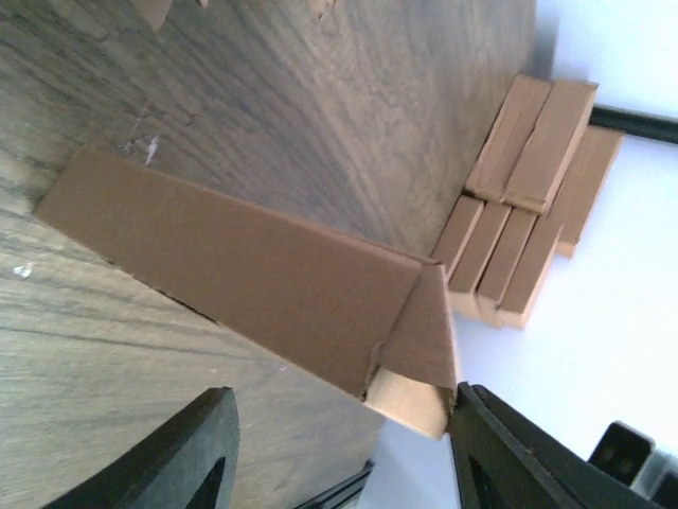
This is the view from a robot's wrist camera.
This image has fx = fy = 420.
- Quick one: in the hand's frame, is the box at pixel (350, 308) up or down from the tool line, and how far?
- Up 22 millimetres.
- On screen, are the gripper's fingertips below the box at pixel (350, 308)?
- Yes.
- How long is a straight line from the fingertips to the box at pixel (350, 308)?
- Around 24 millimetres.
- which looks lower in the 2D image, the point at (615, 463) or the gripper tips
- The point at (615, 463).
